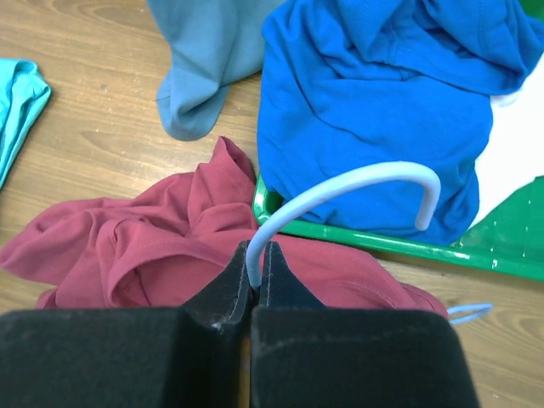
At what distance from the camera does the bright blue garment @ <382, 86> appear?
29 centimeters

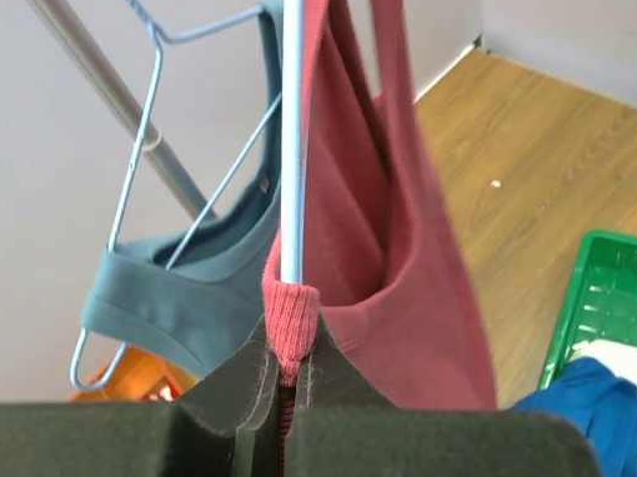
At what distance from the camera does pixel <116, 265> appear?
30 centimeters

